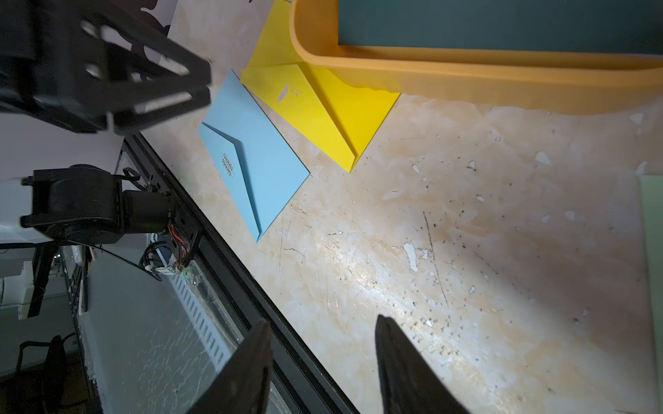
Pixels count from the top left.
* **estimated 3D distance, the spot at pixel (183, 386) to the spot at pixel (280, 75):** 42.9 centimeters
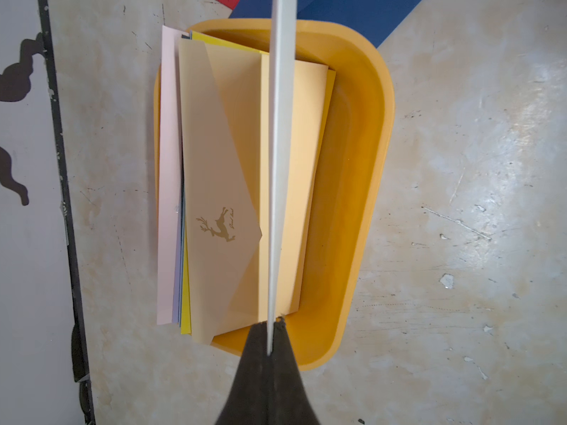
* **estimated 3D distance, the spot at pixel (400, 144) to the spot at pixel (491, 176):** 7.3 centimeters
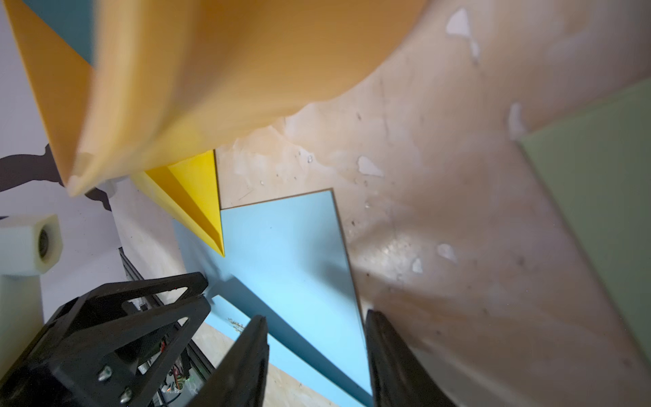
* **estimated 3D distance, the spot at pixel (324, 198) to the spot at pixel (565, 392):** 8.8 centimeters
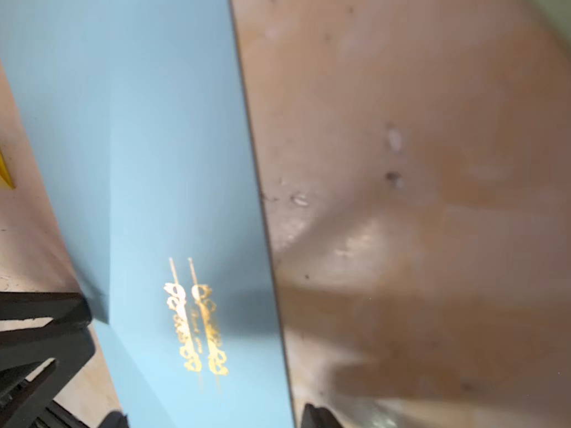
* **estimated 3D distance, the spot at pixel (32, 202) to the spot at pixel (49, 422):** 23.6 centimeters
